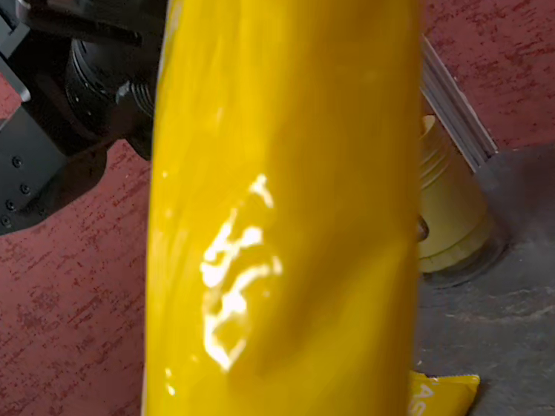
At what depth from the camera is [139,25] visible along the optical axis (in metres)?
0.16

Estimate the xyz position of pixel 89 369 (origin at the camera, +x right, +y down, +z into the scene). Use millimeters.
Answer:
(-277, 221, 695)

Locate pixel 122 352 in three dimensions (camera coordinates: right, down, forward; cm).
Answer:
(-23.1, 20.0, 71.0)

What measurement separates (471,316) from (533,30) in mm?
371

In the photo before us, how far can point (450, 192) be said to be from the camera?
0.56 metres

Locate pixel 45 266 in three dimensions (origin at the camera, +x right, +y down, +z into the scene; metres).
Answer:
(-0.334, 0.079, 0.677)

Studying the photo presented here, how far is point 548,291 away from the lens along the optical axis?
0.49 m

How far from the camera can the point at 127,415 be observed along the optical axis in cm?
71.3

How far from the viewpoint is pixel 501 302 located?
522mm

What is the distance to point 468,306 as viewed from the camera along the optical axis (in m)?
0.55

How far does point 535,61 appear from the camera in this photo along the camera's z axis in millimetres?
717

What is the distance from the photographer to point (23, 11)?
0.16 metres

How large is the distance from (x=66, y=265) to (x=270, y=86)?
70.8cm

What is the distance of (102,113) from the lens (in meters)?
0.24
